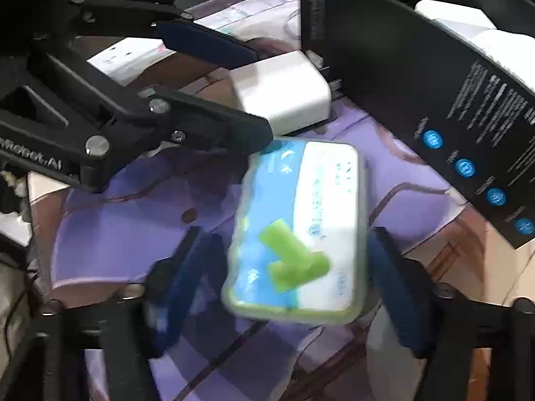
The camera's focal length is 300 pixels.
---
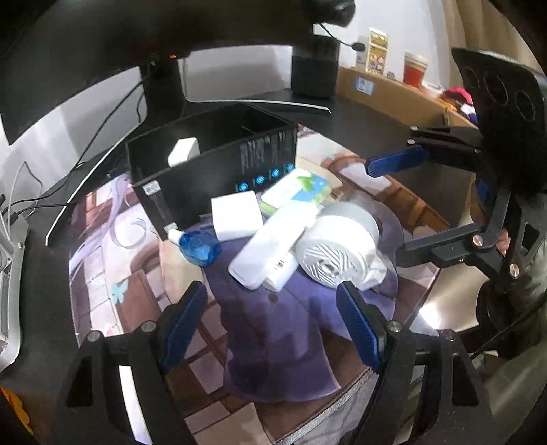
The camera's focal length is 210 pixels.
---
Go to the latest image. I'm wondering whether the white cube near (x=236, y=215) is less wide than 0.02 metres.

No

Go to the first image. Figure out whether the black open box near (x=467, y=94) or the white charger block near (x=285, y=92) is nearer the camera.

The black open box

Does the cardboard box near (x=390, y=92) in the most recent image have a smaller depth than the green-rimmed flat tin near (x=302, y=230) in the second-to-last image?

No

